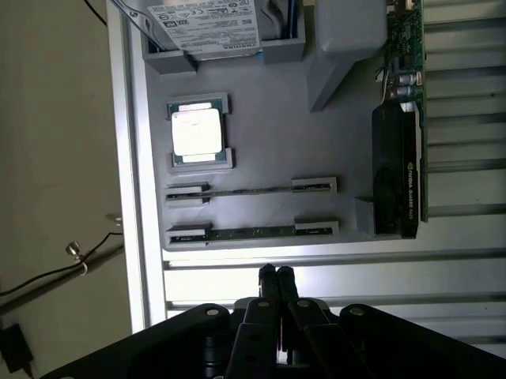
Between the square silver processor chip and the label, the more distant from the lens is the square silver processor chip.
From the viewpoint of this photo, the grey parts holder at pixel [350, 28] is 13.1 centimetres away.
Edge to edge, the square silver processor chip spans 4.2 centimetres.
